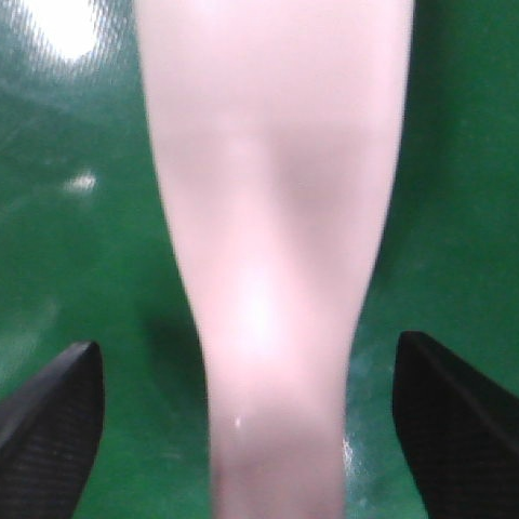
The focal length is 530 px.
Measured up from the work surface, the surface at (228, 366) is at 0.061 m.
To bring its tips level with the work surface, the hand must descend 0.033 m.
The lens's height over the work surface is 0.134 m.
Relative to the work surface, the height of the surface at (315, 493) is 0.064 m.
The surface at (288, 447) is 0.064 m above the work surface.
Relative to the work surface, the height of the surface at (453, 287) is 0.000 m.
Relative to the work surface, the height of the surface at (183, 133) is 0.056 m.
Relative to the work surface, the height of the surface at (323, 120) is 0.059 m.
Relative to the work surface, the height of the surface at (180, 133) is 0.055 m.
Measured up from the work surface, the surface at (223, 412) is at 0.061 m.
